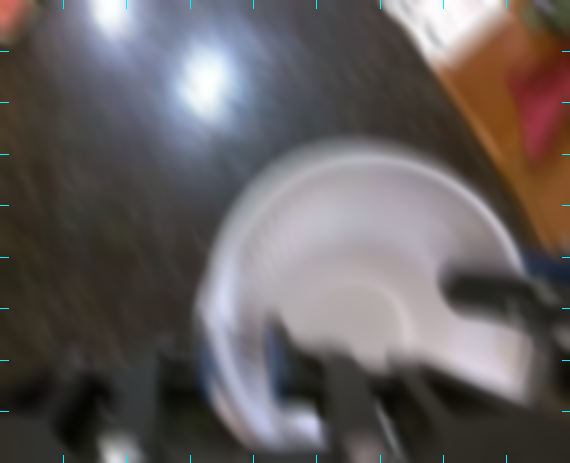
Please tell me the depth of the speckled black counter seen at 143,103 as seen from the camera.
313 mm
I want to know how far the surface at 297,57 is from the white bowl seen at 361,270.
254 mm
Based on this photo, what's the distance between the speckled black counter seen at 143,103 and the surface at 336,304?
232 mm
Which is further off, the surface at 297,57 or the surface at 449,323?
the surface at 297,57
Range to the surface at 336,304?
184 mm
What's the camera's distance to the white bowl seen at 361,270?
188 mm
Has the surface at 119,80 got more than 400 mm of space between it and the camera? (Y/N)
N
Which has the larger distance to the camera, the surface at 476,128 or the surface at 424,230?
the surface at 476,128
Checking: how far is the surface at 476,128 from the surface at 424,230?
1718 mm
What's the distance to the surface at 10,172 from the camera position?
267 mm
